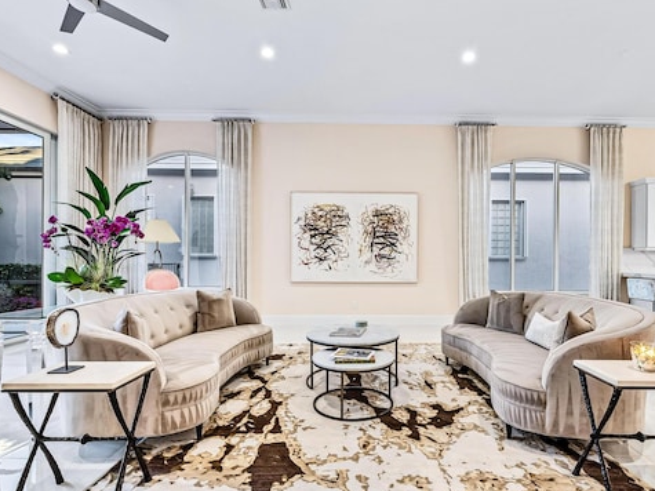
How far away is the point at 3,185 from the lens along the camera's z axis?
5.37 m

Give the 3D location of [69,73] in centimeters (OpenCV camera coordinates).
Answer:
(-319, -212, 535)

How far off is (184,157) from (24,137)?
2.00m

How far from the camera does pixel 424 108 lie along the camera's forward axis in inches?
236

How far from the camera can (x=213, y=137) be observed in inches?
260

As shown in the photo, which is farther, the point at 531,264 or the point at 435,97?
the point at 531,264

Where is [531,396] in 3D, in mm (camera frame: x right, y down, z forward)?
(1270, 940, 2327)

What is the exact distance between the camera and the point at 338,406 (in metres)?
3.07

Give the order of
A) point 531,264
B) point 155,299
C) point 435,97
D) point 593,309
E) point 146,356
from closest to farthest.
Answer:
point 146,356
point 593,309
point 155,299
point 435,97
point 531,264

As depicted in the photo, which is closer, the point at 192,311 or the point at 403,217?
the point at 192,311

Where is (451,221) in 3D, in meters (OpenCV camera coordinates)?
(2.02, -0.38, 6.31)

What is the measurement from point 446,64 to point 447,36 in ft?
1.89

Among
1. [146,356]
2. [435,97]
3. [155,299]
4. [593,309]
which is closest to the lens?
[146,356]

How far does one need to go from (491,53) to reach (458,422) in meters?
3.86

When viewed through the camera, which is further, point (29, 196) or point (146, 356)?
point (29, 196)

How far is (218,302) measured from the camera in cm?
412

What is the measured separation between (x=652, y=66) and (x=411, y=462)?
17.3 feet

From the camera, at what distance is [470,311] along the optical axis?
4206mm

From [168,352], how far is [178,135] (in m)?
4.47

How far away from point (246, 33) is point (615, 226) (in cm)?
600

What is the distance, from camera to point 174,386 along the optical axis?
2494mm

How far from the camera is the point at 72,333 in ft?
7.08

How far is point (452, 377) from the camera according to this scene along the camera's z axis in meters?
3.70
